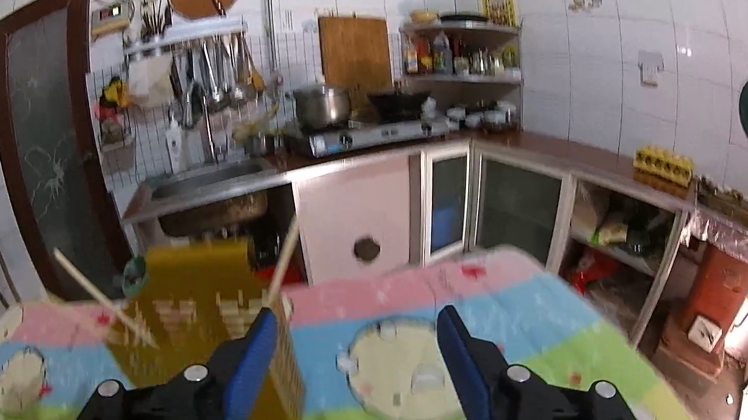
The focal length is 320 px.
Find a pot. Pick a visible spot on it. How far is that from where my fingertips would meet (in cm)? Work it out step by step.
Where the fingertips would meet: at (358, 315), depth ~ 12.9 cm
Pot: at (324, 106), depth ~ 123.7 cm
Forward = object depth - fingertip depth = 123.7 - 12.9 = 110.8 cm
Right of the fingertips ~ -13.0 cm
Down from the fingertips ~ -53.3 cm
Distance = sqrt(forward**2 + right**2 + down**2) = sqrt(110.8**2 + (-13.0)**2 + (-53.3)**2) = 123.6 cm
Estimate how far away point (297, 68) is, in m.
1.480
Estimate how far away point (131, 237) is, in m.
1.348
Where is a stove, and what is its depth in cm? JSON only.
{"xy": [332, 140], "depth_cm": 119.0}
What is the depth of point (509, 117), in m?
1.642
